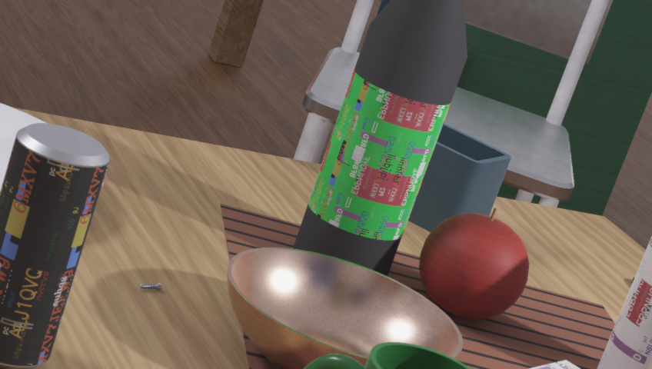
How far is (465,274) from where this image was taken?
1218mm

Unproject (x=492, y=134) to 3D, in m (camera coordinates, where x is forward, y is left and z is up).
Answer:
(2.683, -0.269, 0.081)

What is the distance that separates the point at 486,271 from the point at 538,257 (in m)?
0.26

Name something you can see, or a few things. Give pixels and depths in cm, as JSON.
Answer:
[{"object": "bowl", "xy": [328, 308], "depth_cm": 113.8}]

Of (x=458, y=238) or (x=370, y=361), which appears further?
(x=458, y=238)

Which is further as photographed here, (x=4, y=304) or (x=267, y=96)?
(x=267, y=96)

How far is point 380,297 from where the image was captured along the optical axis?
1142 mm

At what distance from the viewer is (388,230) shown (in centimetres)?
123.8

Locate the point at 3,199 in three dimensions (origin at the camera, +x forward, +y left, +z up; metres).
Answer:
(0.919, 0.178, -0.008)

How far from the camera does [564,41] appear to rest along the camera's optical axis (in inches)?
112.86

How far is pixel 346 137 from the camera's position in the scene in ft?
4.01

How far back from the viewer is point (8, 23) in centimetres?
412.4

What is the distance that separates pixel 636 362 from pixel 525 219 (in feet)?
1.29

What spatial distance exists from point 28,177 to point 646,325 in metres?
0.49

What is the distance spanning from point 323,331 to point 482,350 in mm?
142

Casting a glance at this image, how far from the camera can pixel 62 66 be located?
3.92 meters

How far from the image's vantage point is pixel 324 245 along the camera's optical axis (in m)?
1.24

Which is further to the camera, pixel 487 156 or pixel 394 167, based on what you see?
pixel 487 156
